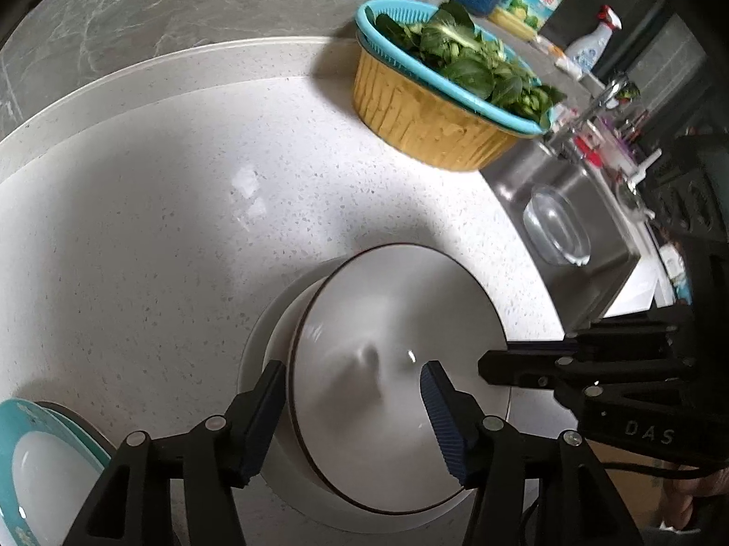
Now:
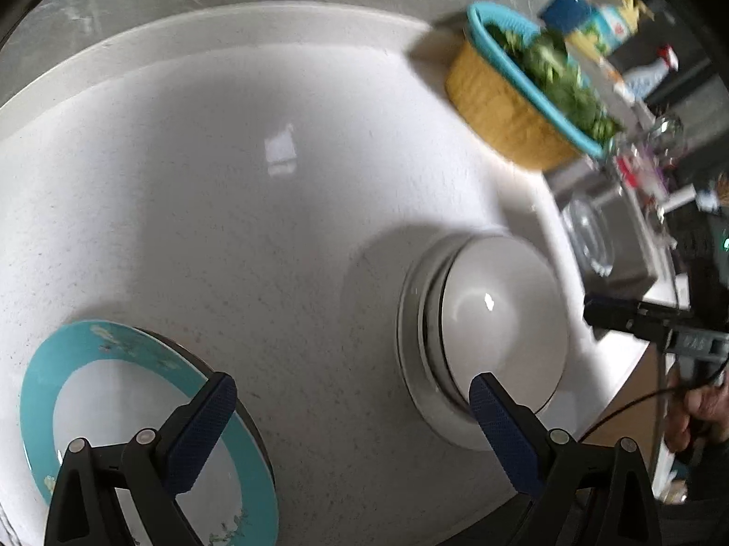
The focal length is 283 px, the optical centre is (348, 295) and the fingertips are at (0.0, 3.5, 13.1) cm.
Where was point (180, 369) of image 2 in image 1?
[82, 445]
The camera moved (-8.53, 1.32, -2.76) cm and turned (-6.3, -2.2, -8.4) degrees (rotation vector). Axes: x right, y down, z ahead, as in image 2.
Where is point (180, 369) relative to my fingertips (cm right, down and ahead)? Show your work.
Match in image 1: (82, 445)
Lens distortion: too large to triangulate
Estimated depth: about 15.5 cm
Right of the camera: about -10.9 cm
Down from the camera: about 4.8 cm
Offset = (right, down, depth) - fingertips = (-10.9, 4.8, 15.5) - (0.0, 3.5, 13.1) = (-10.9, 1.3, 2.4) cm
Between the fingers? no
